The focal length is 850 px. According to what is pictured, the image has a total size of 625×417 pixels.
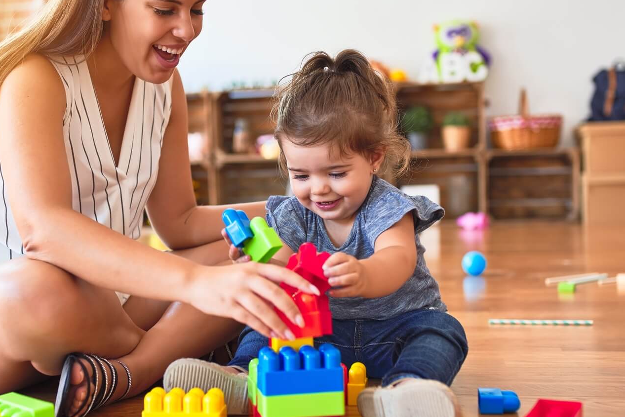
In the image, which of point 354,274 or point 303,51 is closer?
point 354,274

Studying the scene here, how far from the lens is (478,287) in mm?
2299

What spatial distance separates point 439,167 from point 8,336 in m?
4.25

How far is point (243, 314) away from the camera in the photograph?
90cm

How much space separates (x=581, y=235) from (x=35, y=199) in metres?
3.16

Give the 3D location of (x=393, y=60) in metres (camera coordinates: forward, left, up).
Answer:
(5.04, -0.47, 0.87)

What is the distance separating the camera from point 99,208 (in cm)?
128

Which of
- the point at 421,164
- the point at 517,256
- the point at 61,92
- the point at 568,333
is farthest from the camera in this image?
the point at 421,164

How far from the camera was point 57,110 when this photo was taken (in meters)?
1.13

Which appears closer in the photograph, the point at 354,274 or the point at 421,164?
the point at 354,274

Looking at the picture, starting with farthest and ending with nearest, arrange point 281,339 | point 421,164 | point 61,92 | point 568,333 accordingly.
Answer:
1. point 421,164
2. point 568,333
3. point 61,92
4. point 281,339

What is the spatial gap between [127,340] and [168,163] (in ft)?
1.24

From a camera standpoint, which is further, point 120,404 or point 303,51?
point 303,51

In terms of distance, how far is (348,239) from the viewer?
130 centimetres

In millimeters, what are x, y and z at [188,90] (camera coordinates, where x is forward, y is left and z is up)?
(5154, 755, 719)

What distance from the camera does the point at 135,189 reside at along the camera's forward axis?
1.34 m

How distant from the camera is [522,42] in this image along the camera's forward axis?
16.3ft

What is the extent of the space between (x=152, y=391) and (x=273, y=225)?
384 mm

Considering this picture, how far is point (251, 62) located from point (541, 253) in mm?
2594

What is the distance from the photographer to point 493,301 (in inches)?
81.0

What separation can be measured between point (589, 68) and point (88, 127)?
4.23 meters

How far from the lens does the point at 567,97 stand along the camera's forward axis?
16.4 feet

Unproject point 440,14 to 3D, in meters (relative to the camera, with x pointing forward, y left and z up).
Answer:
(4.99, -0.73, 1.12)
